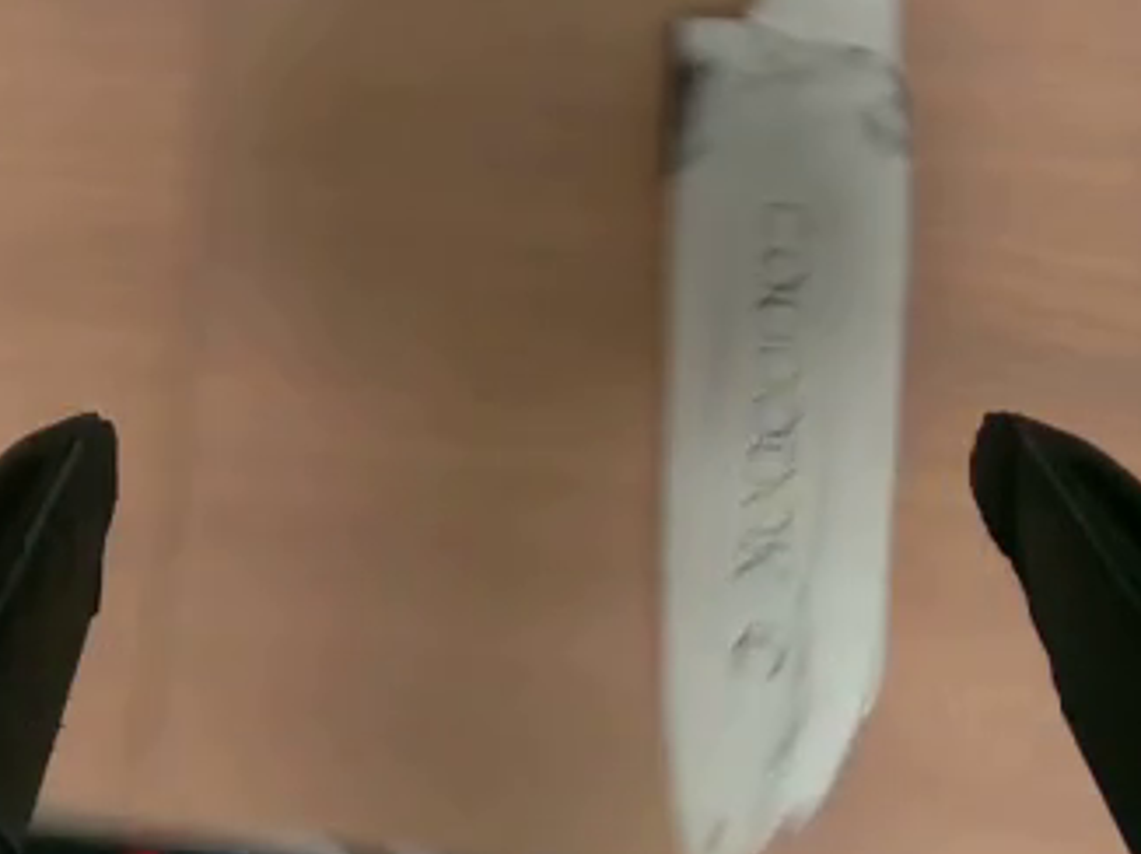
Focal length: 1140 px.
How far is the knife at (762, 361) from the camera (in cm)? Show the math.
Actual size ≈ 4.7 cm
Edges: (671, 360), (906, 363)
Size in the image = √((906 − 671)² + (363 − 360)²) = 235 px
Distance from the camera = focal length × actual size / size in the image = 1140 × 4.7 / 235 = 22.8 cm
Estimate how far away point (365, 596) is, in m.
0.226
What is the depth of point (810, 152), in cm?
22.2
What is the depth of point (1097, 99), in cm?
21.9
